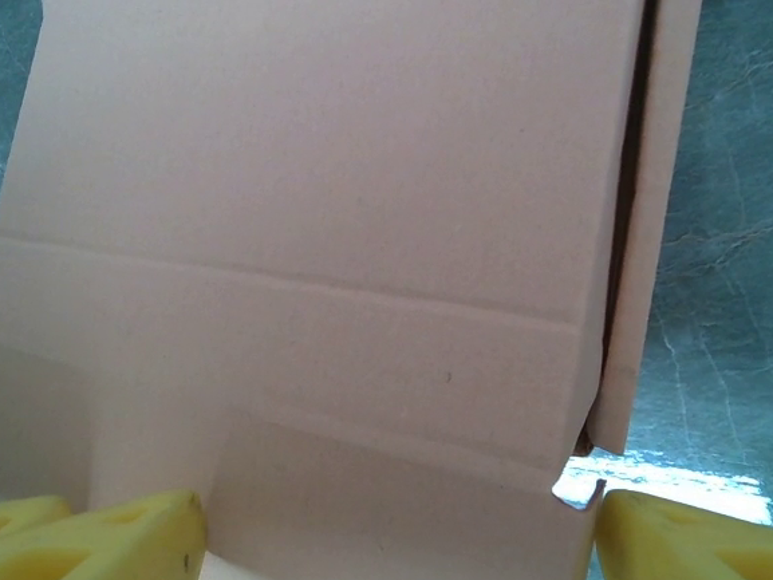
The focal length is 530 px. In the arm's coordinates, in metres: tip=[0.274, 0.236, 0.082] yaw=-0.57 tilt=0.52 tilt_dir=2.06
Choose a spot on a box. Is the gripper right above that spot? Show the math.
Box: pixel (319, 271)
Going straight down, the gripper lands at: (400, 514)
Gap right in the image: about -0.016 m
Gap up in the image: about 0.042 m
Image right, in the arm's axes = (cos(yaw), sin(yaw)) = (cos(-0.57), sin(-0.57)) = (0.842, -0.540)
Image up, in the arm's axes = (-sin(yaw), cos(yaw)) = (0.540, 0.842)
Move = gap right * image right + gap up * image up = -0.016 * (0.842, -0.540) + 0.042 * (0.540, 0.842) = (0.009, 0.044) m
Target = tip + move = (0.274, 0.236) + (0.009, 0.044) = (0.283, 0.280) m
Distance to move = sqrt(0.009^2 + 0.044^2) = 0.045 m
Lined up (within 0.02 m)? 0.045 >= 0.02, so no
